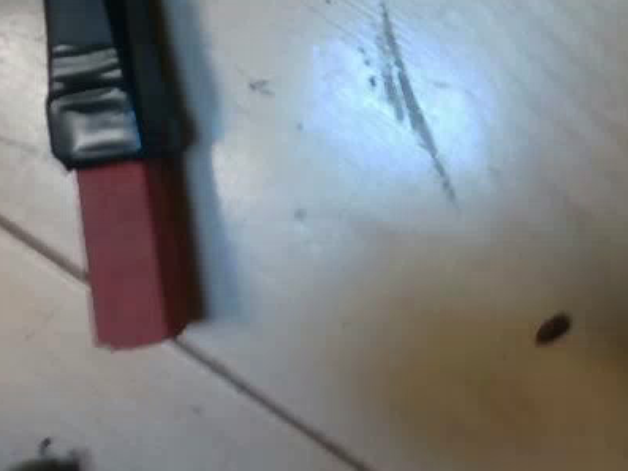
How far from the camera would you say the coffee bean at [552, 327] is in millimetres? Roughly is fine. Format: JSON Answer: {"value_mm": 252}
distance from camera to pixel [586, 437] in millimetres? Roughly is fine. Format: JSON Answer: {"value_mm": 254}
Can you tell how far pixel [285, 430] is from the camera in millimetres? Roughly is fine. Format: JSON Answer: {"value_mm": 271}
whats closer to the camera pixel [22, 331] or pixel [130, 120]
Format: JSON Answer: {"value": "pixel [130, 120]"}
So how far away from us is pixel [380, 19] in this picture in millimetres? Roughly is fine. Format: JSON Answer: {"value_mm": 249}
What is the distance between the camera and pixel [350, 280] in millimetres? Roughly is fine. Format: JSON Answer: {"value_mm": 261}
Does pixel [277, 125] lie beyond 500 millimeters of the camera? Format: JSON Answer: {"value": false}
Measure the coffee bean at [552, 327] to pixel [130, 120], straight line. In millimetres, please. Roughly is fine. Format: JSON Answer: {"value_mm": 120}
